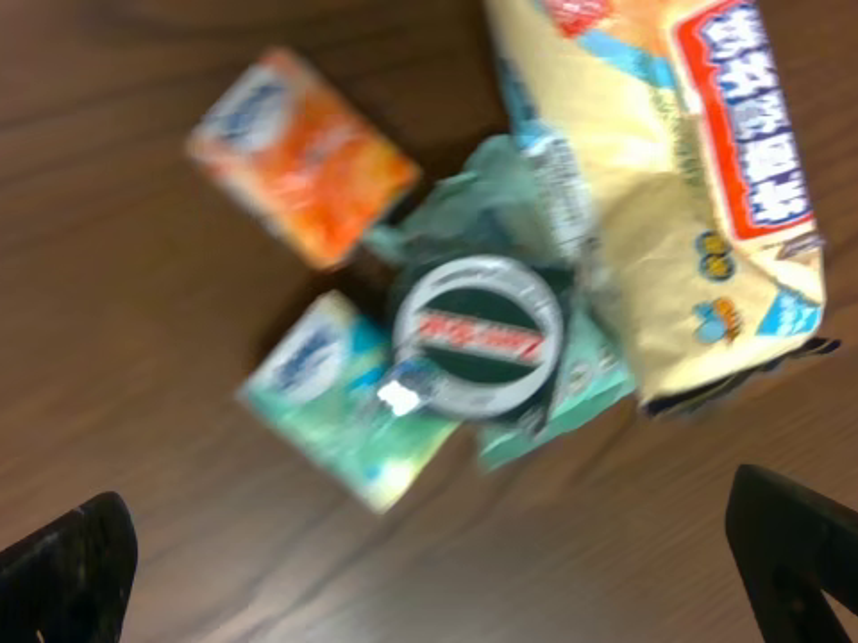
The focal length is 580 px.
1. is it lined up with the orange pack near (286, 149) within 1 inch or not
No
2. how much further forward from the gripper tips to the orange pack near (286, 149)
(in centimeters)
15.6 centimeters
